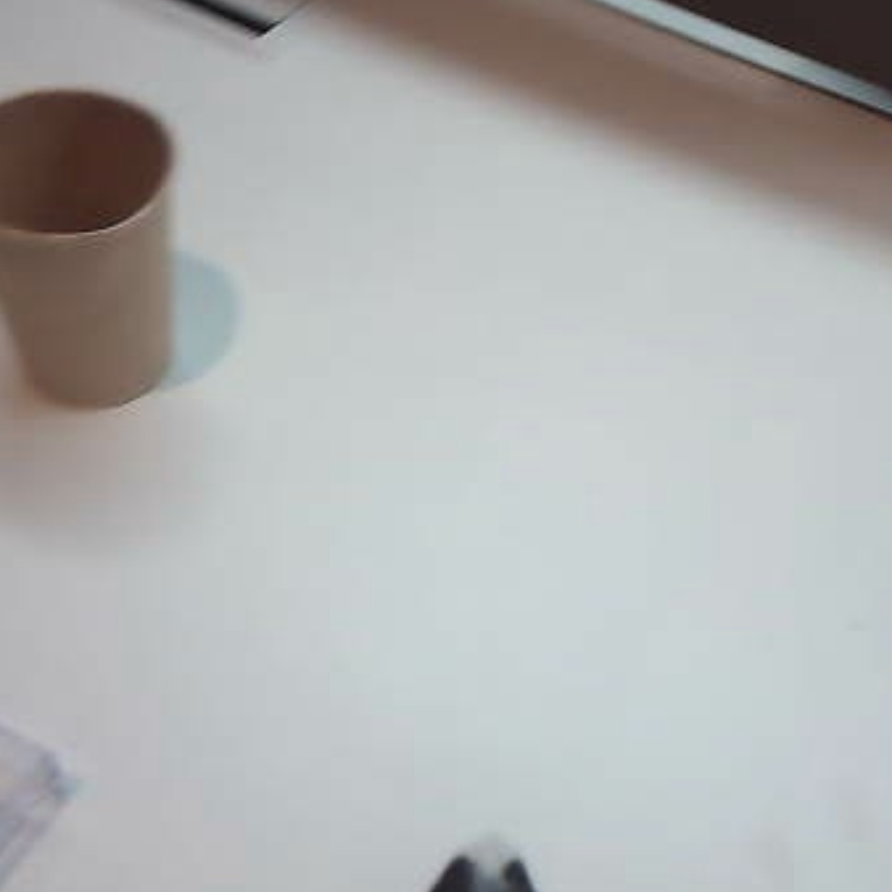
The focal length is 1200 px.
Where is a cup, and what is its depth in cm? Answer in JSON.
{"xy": [64, 241], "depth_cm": 36.5}
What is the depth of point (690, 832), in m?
0.368
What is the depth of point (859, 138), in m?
0.625
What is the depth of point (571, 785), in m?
0.373
